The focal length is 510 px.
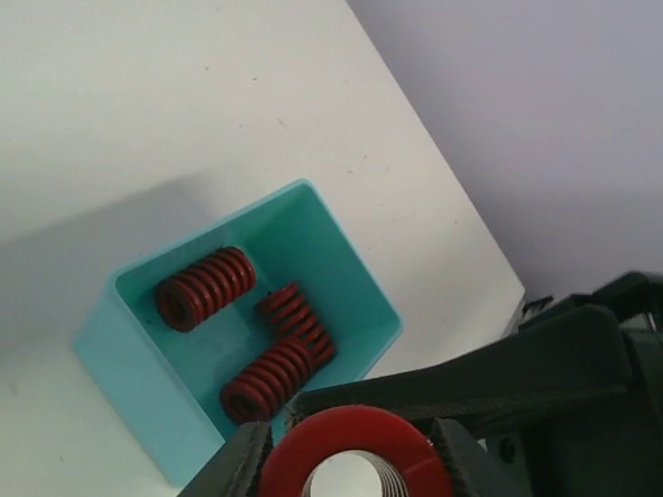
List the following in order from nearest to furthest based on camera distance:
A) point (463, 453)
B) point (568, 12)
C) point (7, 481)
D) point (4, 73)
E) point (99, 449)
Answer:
point (463, 453) < point (7, 481) < point (99, 449) < point (4, 73) < point (568, 12)

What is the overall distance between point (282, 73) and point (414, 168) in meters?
0.178

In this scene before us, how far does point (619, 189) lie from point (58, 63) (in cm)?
53.7

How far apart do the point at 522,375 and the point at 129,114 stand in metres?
0.292

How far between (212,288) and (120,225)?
2.64 inches

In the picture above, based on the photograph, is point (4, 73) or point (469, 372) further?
point (4, 73)

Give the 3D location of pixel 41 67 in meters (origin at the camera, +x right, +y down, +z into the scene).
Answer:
(-0.163, -0.102, 0.295)

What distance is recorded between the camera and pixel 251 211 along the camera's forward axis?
0.266 meters

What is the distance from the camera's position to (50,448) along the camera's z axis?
218 mm

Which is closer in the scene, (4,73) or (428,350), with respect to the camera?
(4,73)

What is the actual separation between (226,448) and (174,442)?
157 mm

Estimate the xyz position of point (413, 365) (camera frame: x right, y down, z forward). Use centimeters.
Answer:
(6.6, 9.6, 41.0)

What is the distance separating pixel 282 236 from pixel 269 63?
0.662 ft

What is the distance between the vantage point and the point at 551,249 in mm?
612

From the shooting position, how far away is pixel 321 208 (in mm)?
301

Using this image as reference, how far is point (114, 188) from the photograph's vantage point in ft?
0.966

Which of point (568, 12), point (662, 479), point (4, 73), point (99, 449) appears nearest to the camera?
point (662, 479)

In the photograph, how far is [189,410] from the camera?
7.75 inches

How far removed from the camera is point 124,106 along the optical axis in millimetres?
324

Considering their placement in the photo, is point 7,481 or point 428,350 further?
point 428,350

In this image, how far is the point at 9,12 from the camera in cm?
29.6

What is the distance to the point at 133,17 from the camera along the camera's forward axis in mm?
362

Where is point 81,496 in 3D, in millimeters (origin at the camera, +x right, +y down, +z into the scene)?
(-108, 107, 218)
